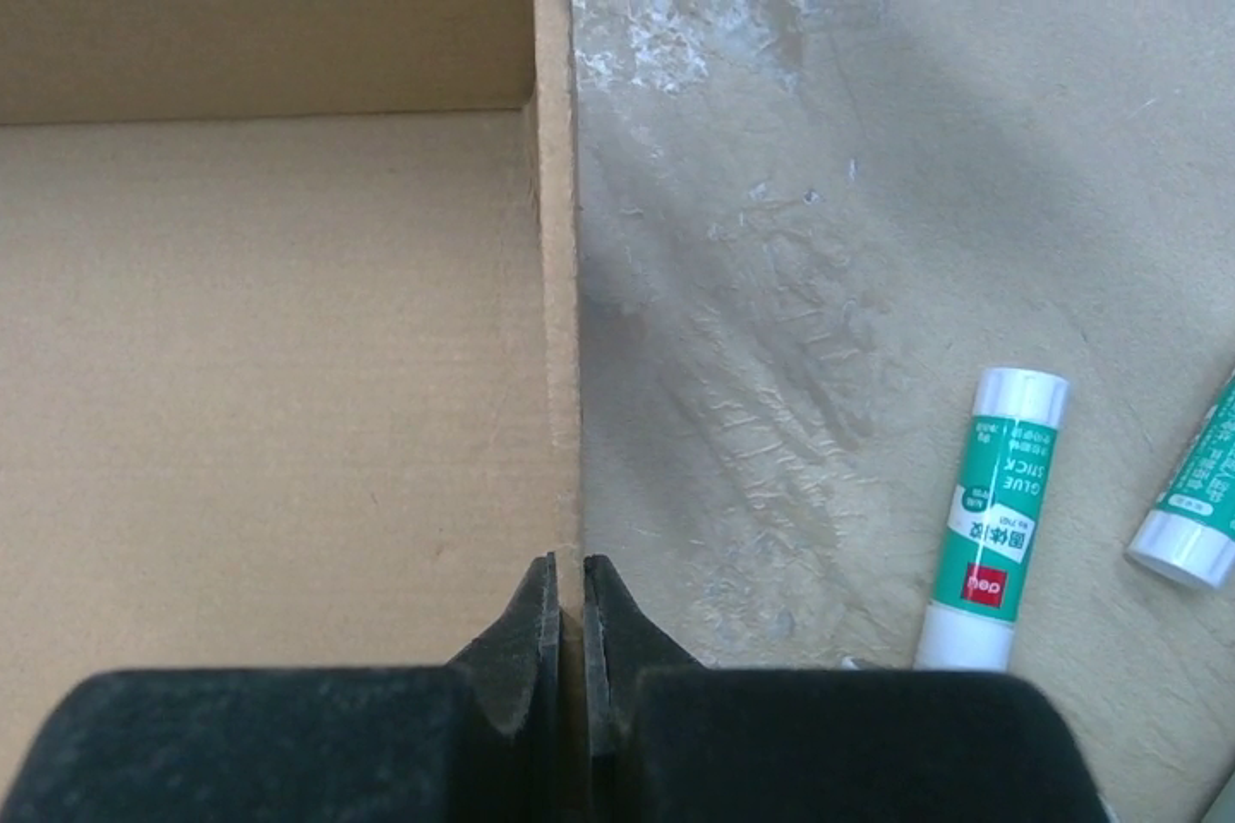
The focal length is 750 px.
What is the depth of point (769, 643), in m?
0.20
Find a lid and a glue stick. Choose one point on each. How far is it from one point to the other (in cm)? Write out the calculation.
Lid: pixel (1182, 549), depth ≈ 17.3 cm
Glue stick: pixel (1021, 395), depth ≈ 17.7 cm
Gap across the image ≈ 5.1 cm
Depth gap = 17.7 - 17.3 = 0.4 cm
Total distance = sqrt(gap across the image^2 + depth gap^2) = sqrt(5.1^2 + 0.4^2) = 5.1 cm
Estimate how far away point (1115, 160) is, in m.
0.19
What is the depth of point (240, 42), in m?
0.14
